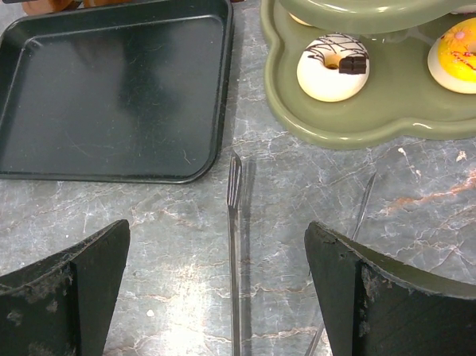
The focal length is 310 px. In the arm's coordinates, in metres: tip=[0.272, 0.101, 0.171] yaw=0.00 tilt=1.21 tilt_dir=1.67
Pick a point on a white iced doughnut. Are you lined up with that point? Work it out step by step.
White iced doughnut: pixel (333, 67)
Where the gripper would land if lowered straight down: (260, 259)
Offset right in the picture ≈ 0.085 m
Offset up in the picture ≈ 0.177 m
Picture right, in the arm's axes = (cos(yaw), sin(yaw)) = (cos(0.00), sin(0.00)) = (1.000, 0.000)
Picture up, in the arm's axes = (-sin(yaw), cos(yaw)) = (0.000, 1.000)
Move = offset right * picture right + offset up * picture up = 0.085 * (1.000, 0.000) + 0.177 * (0.000, 1.000) = (0.085, 0.177) m
Target = tip + move = (0.272, 0.101) + (0.085, 0.177) = (0.357, 0.278) m
Length of the move = sqrt(0.085^2 + 0.177^2) = 0.196 m
Lined up (within 0.02 m)? 0.196 >= 0.02, so no
